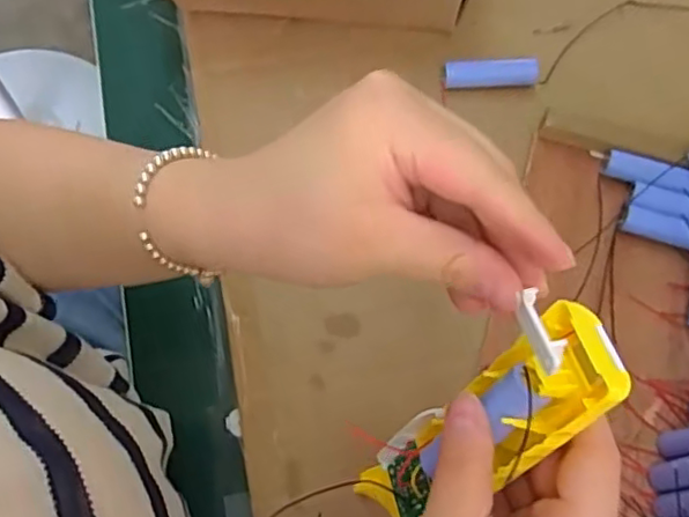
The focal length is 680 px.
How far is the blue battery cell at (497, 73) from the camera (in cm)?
48.1
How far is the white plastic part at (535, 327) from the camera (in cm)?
22.8
